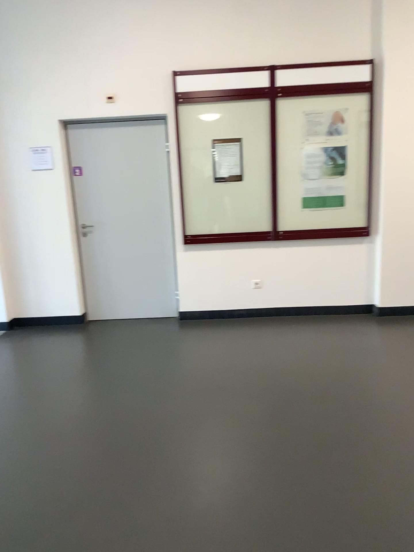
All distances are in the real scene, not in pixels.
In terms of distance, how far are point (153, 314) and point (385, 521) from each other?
3305 mm

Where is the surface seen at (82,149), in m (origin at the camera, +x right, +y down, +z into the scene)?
(-1.25, -1.24, 4.55)

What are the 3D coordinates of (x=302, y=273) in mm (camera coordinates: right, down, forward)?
(946, -5, 4617)

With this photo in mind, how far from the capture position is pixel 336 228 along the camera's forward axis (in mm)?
4496

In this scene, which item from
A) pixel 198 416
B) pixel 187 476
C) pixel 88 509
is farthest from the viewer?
pixel 198 416

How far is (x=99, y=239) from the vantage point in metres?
4.72

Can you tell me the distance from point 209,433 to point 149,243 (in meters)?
2.52

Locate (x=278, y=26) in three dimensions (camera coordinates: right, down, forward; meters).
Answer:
(0.64, -2.26, 4.17)

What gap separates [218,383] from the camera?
3223mm

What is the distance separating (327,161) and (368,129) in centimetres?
47

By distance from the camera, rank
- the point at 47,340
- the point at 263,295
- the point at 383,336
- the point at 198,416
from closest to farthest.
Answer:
1. the point at 198,416
2. the point at 383,336
3. the point at 47,340
4. the point at 263,295

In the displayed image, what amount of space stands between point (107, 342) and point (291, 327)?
1709 millimetres

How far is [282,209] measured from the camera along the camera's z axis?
4469 millimetres

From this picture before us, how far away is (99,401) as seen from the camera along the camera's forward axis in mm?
3047

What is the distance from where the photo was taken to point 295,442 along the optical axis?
8.08 ft

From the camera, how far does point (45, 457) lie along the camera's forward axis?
245 cm

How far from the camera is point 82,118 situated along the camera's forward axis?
14.3ft

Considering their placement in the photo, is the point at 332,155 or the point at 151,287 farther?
the point at 151,287

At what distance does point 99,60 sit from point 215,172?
1.49 m

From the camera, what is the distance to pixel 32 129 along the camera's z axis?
441 cm

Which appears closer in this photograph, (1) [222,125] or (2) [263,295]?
(1) [222,125]

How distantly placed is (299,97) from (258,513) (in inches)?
140

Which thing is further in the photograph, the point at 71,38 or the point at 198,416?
the point at 71,38
